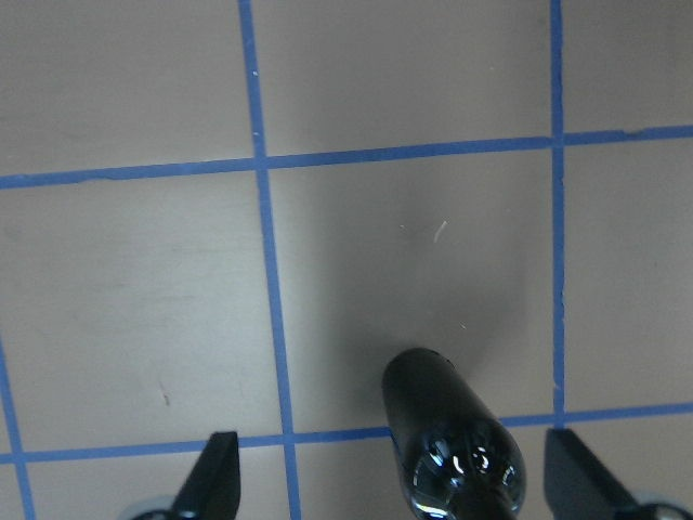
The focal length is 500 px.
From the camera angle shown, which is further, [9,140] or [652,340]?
[652,340]

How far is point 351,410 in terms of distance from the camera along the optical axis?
1.444 feet

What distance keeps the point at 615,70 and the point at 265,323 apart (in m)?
0.351

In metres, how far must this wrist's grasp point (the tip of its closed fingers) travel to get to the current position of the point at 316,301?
0.268

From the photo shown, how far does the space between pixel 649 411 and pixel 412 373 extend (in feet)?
0.756

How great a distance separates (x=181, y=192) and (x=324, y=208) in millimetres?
117

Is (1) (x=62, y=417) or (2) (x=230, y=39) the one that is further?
(1) (x=62, y=417)

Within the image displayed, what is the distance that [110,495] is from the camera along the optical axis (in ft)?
1.474

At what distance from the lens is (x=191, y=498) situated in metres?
0.112

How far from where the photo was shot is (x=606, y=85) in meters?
0.400

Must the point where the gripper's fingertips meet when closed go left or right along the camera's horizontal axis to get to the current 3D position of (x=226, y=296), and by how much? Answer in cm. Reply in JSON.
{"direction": "left", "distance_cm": 11.7}

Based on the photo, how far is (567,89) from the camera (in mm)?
400

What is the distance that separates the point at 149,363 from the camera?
0.431 metres

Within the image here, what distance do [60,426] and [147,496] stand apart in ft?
0.326

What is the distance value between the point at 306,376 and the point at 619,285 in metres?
0.279

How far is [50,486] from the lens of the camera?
447 millimetres

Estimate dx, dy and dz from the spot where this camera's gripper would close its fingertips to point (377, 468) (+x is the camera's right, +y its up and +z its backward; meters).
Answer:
(0.012, -0.129, -0.289)

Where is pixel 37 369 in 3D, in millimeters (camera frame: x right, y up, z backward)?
(-270, -95, -430)

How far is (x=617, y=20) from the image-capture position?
39.2cm

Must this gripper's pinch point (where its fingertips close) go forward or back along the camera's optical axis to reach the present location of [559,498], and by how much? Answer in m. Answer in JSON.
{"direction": "back", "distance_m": 0.025}

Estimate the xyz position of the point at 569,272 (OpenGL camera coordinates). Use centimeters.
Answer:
(18.4, -1.1, -42.4)

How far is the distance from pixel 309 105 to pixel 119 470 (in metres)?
0.359

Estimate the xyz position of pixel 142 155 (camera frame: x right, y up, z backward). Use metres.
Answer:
(-0.168, 0.083, -0.403)

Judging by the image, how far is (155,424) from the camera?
0.439m
